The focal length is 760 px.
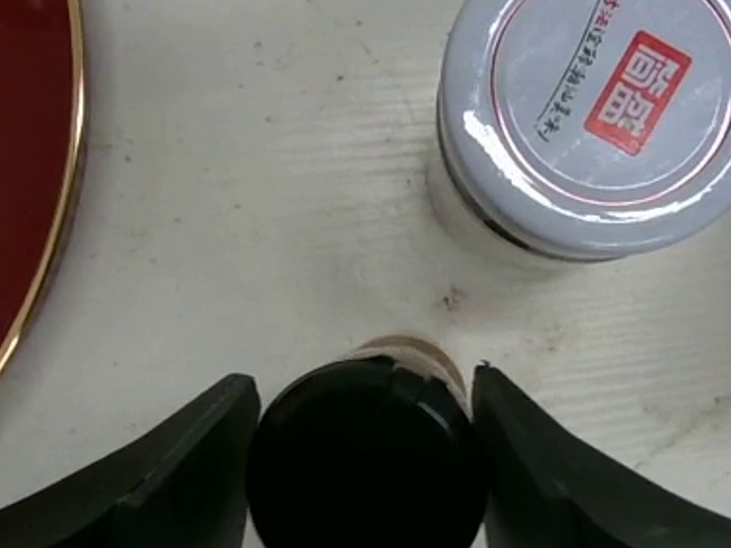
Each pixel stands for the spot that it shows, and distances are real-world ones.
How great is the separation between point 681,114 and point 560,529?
8.8 cm

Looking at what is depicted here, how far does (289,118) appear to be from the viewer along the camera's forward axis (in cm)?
23.3

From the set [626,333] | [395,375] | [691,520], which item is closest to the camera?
[691,520]

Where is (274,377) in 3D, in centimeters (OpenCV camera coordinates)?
(-2.8, 3.2, 23.1)

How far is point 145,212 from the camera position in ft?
0.769

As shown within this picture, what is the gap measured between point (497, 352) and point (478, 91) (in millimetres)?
109

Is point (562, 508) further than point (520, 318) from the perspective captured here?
No

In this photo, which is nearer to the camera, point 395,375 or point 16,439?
point 395,375

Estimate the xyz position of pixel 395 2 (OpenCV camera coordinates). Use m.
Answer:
(0.009, -0.083, 0.233)

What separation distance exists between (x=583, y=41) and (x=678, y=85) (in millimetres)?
18

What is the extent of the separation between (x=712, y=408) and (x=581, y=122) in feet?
0.424

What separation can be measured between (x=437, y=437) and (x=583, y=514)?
0.042 meters

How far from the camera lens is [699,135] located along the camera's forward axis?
0.133 m

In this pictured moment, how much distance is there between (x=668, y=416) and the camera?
22.3 cm

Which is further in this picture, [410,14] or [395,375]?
[410,14]

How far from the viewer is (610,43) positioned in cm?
13.4

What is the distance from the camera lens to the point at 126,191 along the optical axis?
0.235 m

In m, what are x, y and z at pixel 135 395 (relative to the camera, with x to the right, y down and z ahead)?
(-0.070, 0.037, 0.233)

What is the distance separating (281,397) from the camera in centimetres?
12.2

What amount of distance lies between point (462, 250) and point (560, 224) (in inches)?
3.75

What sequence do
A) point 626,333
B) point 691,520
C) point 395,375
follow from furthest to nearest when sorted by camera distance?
1. point 626,333
2. point 395,375
3. point 691,520

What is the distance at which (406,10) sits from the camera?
23.2 cm

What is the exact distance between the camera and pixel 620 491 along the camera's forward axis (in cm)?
8.5
